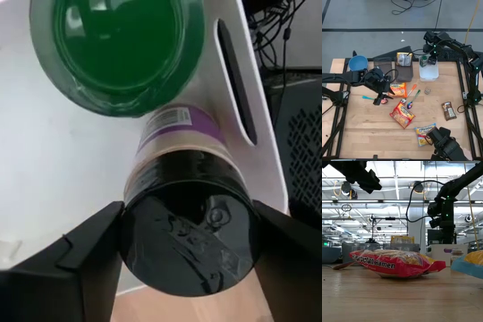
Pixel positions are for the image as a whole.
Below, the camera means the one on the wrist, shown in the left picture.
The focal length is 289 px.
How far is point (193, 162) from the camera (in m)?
0.089
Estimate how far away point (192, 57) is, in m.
0.071
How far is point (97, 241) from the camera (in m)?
0.072
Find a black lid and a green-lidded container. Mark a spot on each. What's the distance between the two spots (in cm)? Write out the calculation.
Black lid: at (191, 237), depth ≈ 8.4 cm
Green-lidded container: at (118, 45), depth ≈ 6.7 cm
Offset across the image ≈ 5.3 cm
Depth offset = 8.4 - 6.7 = 1.7 cm
Straight-line distance = √(offset across the image² + depth offset²) = √(5.3² + 1.7²) = 5.6 cm
